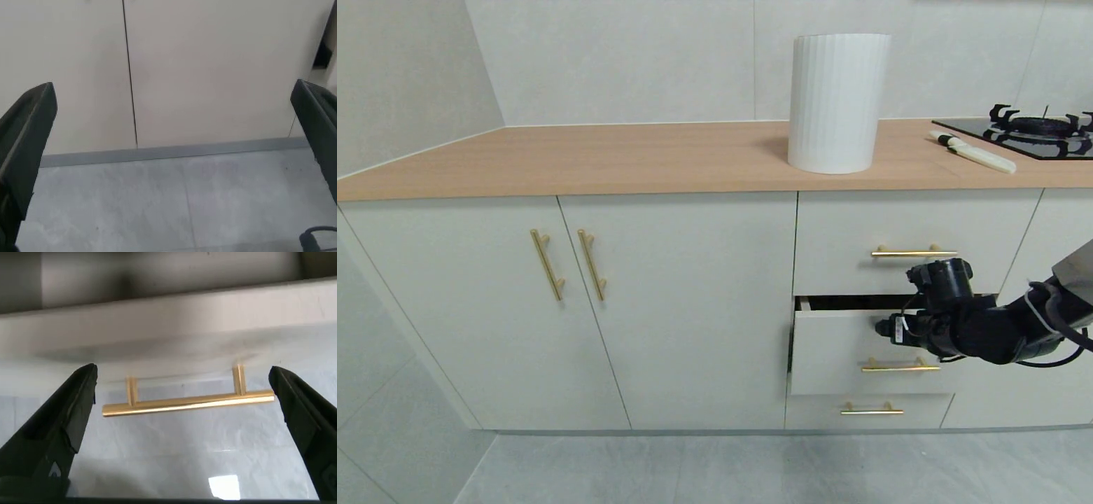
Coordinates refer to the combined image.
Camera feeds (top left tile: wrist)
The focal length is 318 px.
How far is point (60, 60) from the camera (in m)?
0.648
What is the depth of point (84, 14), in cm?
58.9
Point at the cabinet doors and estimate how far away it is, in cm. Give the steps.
Location: (231, 34)
Edge pixels: (128, 36), (320, 36)
Size in pixels = 320 - 128 = 192 px
Physical size ≈ 40.9 cm
Distance = focal length · physical size / size in pixels = 318 · 40.9 / 192 = 67.7 cm
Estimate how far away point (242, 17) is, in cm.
62.5
